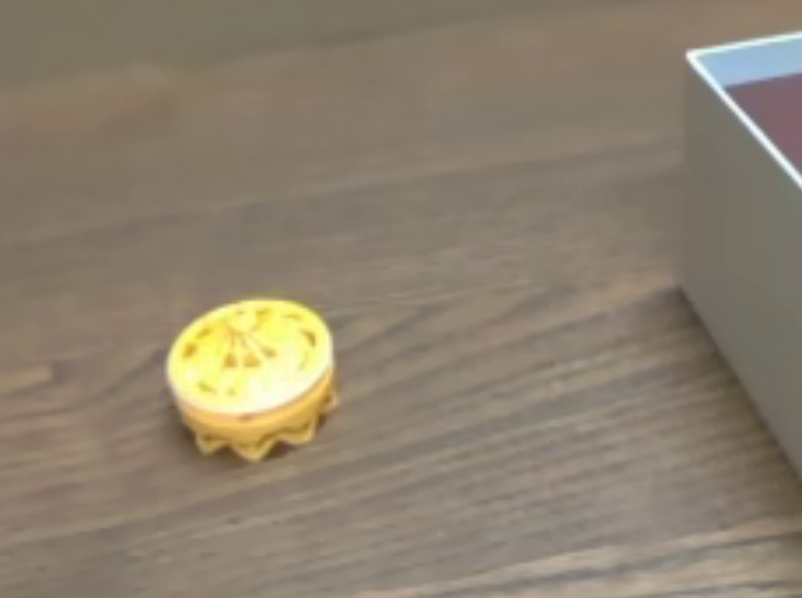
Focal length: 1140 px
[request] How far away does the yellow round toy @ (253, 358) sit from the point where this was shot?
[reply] Its depth is about 34.8 centimetres.
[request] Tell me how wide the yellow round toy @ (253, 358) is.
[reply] Probably around 4.9 centimetres.
